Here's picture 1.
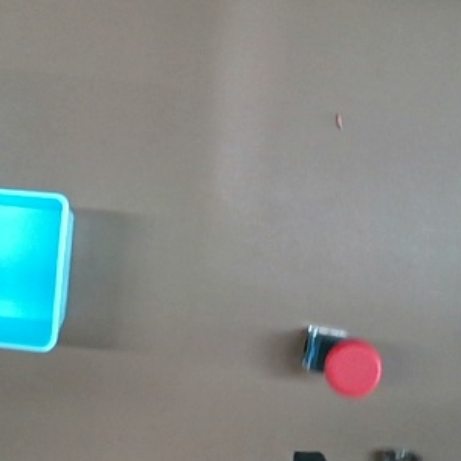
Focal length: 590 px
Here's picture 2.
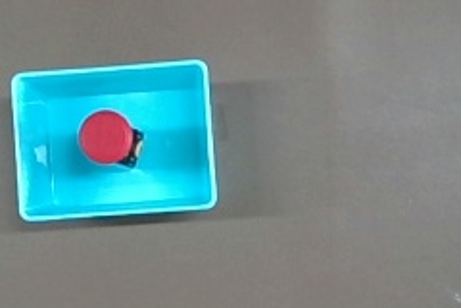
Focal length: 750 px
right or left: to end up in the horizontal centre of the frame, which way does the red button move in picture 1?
Left.
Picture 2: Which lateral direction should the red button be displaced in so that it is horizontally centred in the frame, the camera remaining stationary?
Right.
